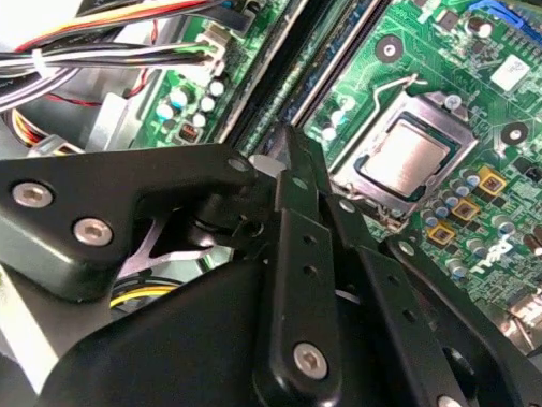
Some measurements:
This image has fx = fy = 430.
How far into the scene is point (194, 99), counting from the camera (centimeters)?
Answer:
It's roughly 19.8 centimeters from the lens.
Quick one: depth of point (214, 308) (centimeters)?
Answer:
About 7.6 centimeters.
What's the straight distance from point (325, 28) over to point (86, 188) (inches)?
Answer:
My estimate is 5.2 inches.
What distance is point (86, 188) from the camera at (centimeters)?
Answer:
Around 8.2 centimeters.
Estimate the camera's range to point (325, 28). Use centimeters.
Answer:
Its depth is about 17.6 centimeters.
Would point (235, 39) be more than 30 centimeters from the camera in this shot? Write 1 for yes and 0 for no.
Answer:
0
